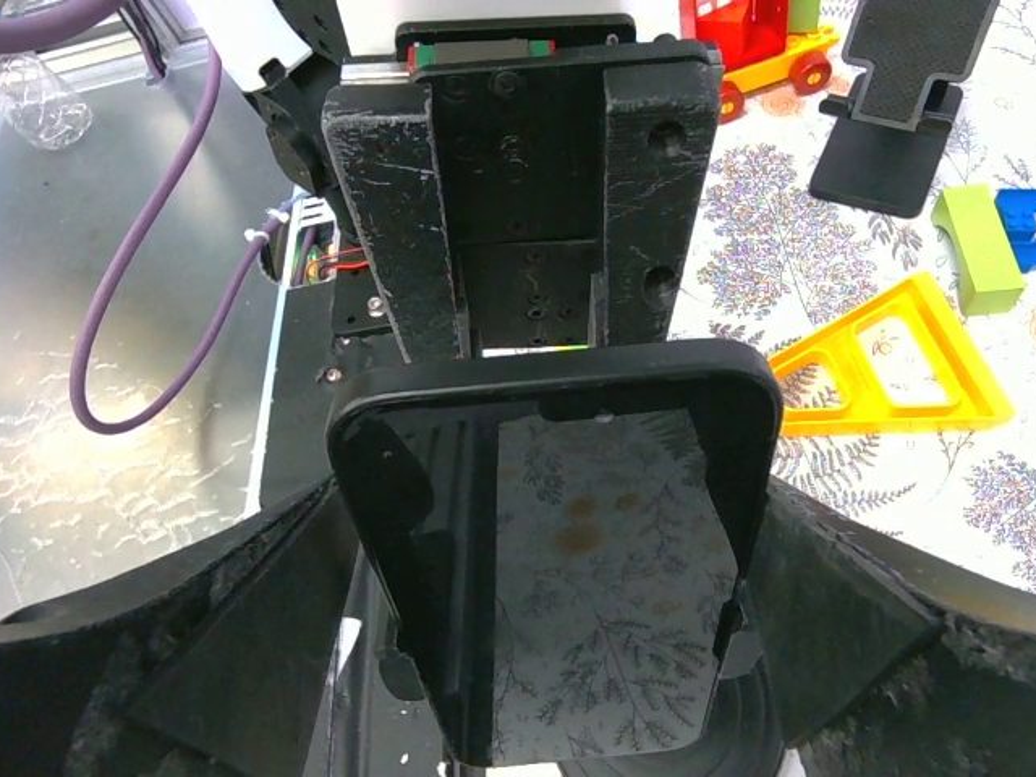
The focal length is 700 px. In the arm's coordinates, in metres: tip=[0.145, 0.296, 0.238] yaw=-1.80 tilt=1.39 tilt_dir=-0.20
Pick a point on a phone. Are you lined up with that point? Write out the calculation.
Phone: at (554, 476)
Going straight down, the gripper lands at: (545, 482)
Gap right in the image ≈ 0.008 m
Gap up in the image ≈ -0.011 m
Image right, in the arm's axes = (cos(yaw), sin(yaw)) = (cos(-1.80), sin(-1.80)) = (-0.227, -0.974)
Image up, in the arm's axes = (-sin(yaw), cos(yaw)) = (0.974, -0.227)
Move = gap right × image right + gap up × image up = 0.008 × (-0.227, -0.974) + (-0.011) × (0.974, -0.227) = (-0.013, -0.005) m
Goal = tip + move = (0.145, 0.296) + (-0.013, -0.005) = (0.132, 0.291) m
Length of the move = √((-0.013)² + (-0.005)²) = 0.014 m
Lined up (within 0.02 m)? 0.014 < 0.02, so yes
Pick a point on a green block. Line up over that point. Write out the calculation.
Green block: at (963, 209)
Going straight down, the gripper lands at: (545, 482)
Gap right in the image ≈ 0.204 m
Gap up in the image ≈ 0.232 m
Image right, in the arm's axes = (cos(yaw), sin(yaw)) = (cos(-1.80), sin(-1.80)) = (-0.227, -0.974)
Image up, in the arm's axes = (-sin(yaw), cos(yaw)) = (0.974, -0.227)
Move = gap right × image right + gap up × image up = 0.204 × (-0.227, -0.974) + 0.232 × (0.974, -0.227) = (0.180, -0.251) m
Goal = tip + move = (0.145, 0.296) + (0.180, -0.251) = (0.325, 0.045) m
Length of the move = √(0.180² + (-0.251)²) = 0.309 m
Lined up before moving (within 0.02 m)? 0.309 ≥ 0.02, so no
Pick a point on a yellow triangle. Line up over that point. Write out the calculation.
Yellow triangle: at (978, 408)
Going straight down, the gripper lands at: (545, 482)
Gap right in the image ≈ 0.184 m
Gap up in the image ≈ 0.115 m
Image right, in the arm's axes = (cos(yaw), sin(yaw)) = (cos(-1.80), sin(-1.80)) = (-0.227, -0.974)
Image up, in the arm's axes = (-sin(yaw), cos(yaw)) = (0.974, -0.227)
Move = gap right × image right + gap up × image up = 0.184 × (-0.227, -0.974) + 0.115 × (0.974, -0.227) = (0.070, -0.205) m
Goal = tip + move = (0.145, 0.296) + (0.070, -0.205) = (0.215, 0.091) m
Length of the move = √(0.070² + (-0.205)²) = 0.217 m
Lined up before moving (within 0.02 m)? 0.217 ≥ 0.02, so no
